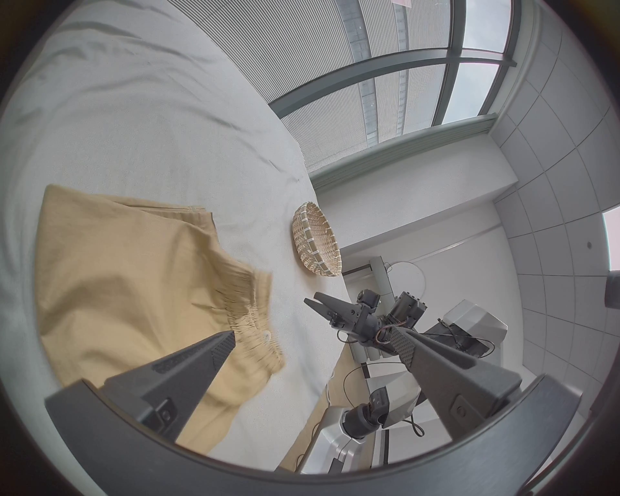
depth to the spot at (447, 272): 2.06 m
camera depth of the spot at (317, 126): 1.20 m
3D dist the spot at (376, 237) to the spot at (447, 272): 1.38 m
